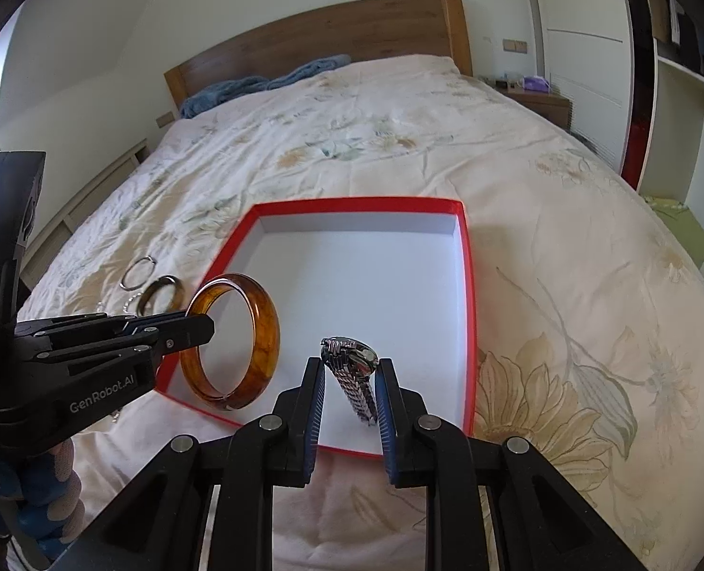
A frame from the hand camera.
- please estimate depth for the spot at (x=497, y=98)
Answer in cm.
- Approximately 63.7cm.
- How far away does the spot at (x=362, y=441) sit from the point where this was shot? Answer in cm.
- Approximately 16.0cm.
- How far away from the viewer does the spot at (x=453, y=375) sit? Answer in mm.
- Approximately 173mm.
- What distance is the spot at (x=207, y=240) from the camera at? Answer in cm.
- Approximately 34.4cm.
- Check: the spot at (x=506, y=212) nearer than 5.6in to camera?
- No.
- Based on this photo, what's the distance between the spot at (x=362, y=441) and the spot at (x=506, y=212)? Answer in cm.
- Approximately 23.5cm.
